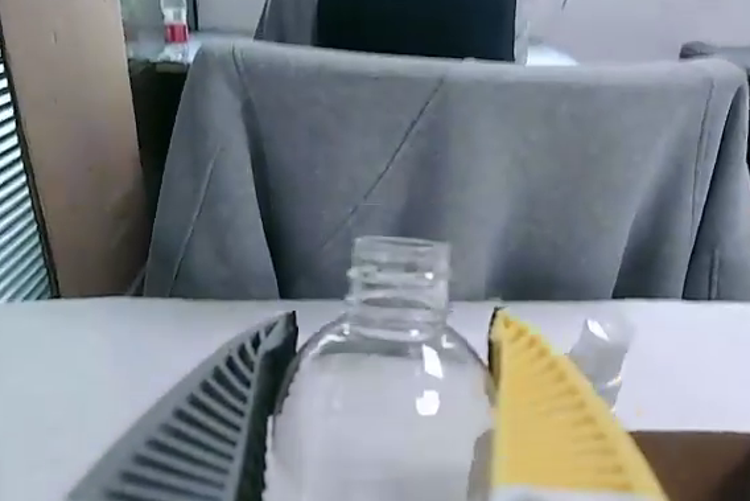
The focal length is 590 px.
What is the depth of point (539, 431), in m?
0.084
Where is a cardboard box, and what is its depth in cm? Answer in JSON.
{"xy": [721, 476], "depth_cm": 30.9}
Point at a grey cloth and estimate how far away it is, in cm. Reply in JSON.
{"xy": [575, 184], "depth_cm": 48.5}
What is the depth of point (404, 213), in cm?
48.3
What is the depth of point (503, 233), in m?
0.491
